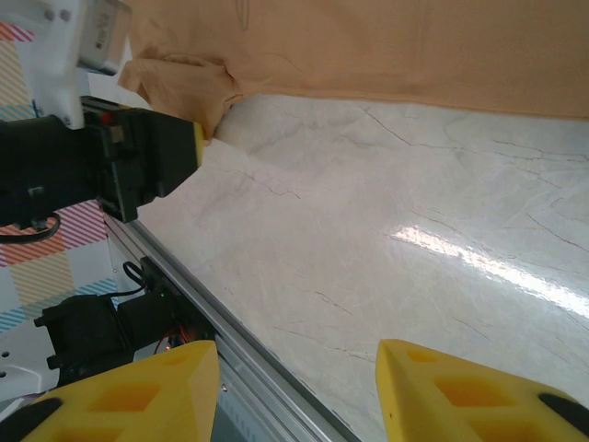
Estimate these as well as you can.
Please compute the straight-line distance between pixel x=343, y=287 and pixel x=570, y=209. I need it in mm. Tell me briefly. Answer: Roughly 127 mm.
Can you estimate how far pixel x=141, y=70 is from pixel x=362, y=98, in mm? Tell me briefly. Answer: Around 243 mm.
How far is pixel x=32, y=152 to pixel x=110, y=357, in mm? Tell me briefly. Answer: Just about 278 mm.
How far from the camera would you say pixel x=343, y=287 is, in mm? Tell me briefly. Answer: 226 mm or so.
